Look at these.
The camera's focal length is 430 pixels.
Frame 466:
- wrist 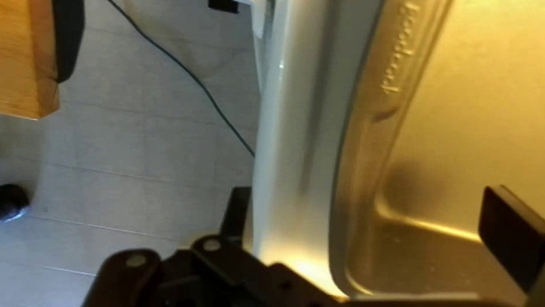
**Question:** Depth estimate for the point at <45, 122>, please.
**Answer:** The point at <45, 122> sits about 1.32 meters away.

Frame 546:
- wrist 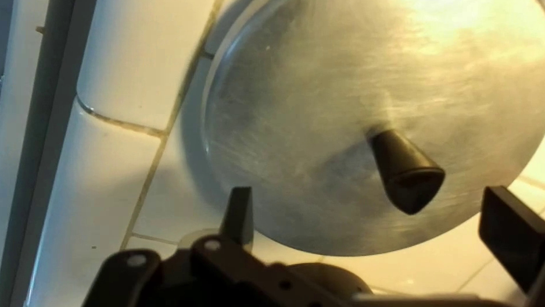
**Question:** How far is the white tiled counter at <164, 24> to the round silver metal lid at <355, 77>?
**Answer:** approx 0.08 meters

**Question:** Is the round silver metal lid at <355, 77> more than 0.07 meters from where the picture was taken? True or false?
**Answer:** True

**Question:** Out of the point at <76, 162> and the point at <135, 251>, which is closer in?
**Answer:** The point at <135, 251> is closest.

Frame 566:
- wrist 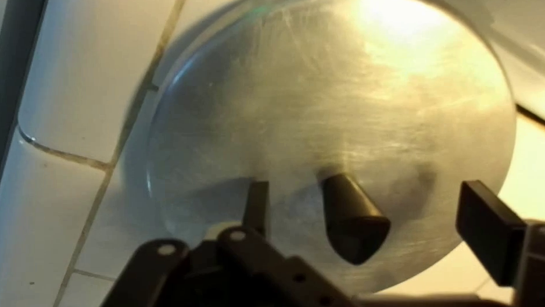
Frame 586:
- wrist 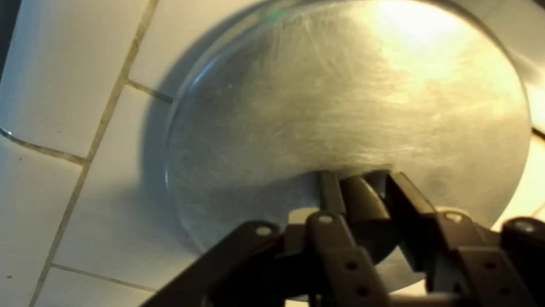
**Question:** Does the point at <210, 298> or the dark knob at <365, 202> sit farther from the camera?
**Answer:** Looks like the dark knob at <365, 202>.

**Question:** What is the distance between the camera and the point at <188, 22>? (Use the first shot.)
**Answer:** 1.12 meters.

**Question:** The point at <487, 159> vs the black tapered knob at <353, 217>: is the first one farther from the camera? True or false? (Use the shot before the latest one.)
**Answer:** True

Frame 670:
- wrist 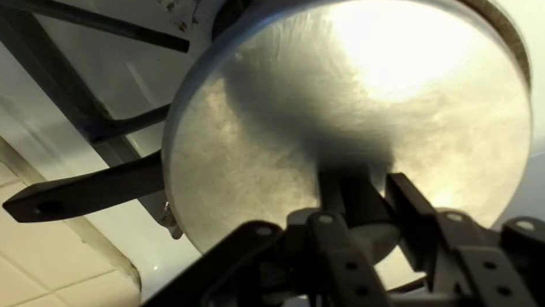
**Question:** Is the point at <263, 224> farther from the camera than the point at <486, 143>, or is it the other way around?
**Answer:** The point at <486, 143> is further away.

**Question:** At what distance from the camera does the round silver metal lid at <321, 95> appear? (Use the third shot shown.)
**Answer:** I'd say 0.15 meters.

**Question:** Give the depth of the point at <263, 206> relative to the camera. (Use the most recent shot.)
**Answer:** Roughly 0.17 meters from the viewpoint.

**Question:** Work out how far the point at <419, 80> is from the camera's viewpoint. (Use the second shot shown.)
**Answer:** Close to 0.16 meters.

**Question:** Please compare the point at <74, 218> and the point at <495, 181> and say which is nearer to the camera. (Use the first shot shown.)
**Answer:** The point at <495, 181> is closer to the camera.

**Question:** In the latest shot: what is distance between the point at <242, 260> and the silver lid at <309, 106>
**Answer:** Estimated: 0.07 meters.

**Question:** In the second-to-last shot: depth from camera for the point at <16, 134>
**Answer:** 0.17 meters or so.

